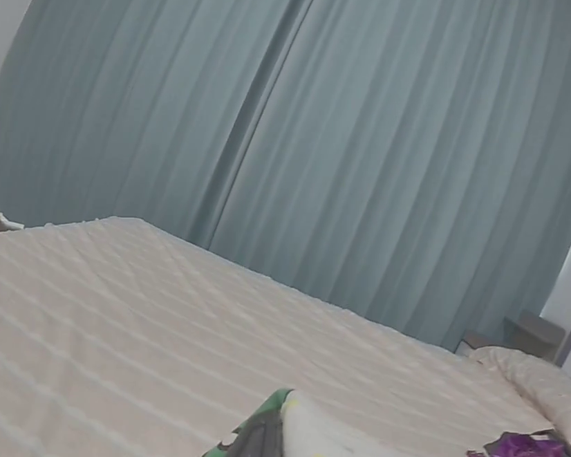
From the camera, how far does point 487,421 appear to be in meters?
0.765

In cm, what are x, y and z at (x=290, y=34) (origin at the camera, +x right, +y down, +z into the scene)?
(2.3, -91.1, 156.1)

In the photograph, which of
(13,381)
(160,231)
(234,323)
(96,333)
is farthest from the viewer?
(160,231)

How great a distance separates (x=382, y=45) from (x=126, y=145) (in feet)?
4.298

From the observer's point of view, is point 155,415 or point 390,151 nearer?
point 155,415

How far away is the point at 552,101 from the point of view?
59.33 inches

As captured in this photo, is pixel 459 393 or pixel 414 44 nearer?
pixel 459 393

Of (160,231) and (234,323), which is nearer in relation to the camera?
(234,323)

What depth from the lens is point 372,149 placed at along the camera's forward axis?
1.574 metres

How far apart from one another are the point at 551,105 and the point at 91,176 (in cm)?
235.5

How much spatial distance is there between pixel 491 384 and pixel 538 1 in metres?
1.915

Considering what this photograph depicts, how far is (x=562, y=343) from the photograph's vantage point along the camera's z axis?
1.354 m

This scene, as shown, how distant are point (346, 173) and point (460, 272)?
711 millimetres

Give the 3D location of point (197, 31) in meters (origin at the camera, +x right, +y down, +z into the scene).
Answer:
(-0.427, -0.953, 1.579)

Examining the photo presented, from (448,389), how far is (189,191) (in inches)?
51.79

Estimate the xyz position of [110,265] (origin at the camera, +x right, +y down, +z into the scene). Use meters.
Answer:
(-0.435, 0.091, 0.839)

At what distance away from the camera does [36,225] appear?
5.564ft

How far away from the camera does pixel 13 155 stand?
167.7cm

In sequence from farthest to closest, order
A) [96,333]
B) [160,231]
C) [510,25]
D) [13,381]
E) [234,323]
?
1. [510,25]
2. [160,231]
3. [234,323]
4. [96,333]
5. [13,381]

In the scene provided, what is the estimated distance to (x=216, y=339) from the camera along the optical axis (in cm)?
70.9

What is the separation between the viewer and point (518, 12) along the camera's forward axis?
148.4 centimetres

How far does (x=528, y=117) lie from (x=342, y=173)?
3.255 ft

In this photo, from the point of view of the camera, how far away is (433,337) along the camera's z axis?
160.4 cm
